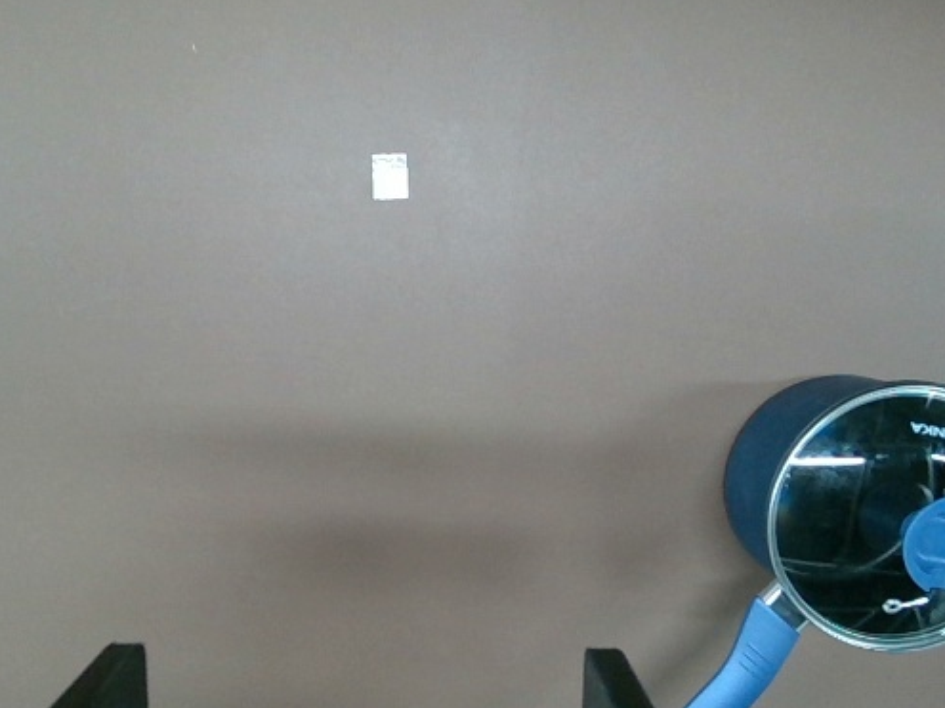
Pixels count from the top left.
> if the hand moves 10 centimetres straight ahead, does it still fall short of the lid
Answer yes or no.
Yes.
> Which way should the end effector shift to line up with the lid, left or right?
Right.
